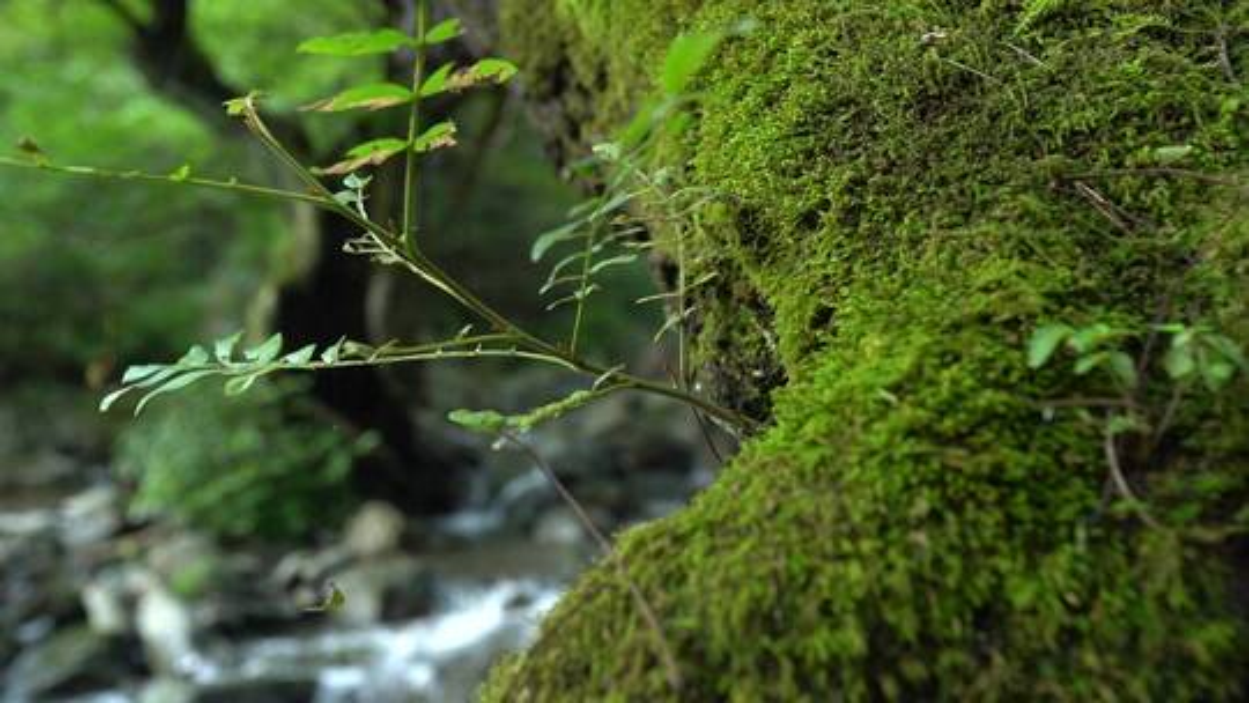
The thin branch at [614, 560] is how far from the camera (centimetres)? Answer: Approx. 55.8 cm
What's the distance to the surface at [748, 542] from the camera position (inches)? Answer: Approx. 21.5 in
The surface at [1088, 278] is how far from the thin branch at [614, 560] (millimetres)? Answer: Approx. 223 mm
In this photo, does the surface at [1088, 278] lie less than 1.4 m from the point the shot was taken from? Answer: Yes
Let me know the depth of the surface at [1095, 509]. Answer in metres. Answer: Approx. 0.538 m
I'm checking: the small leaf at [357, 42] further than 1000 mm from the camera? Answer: No
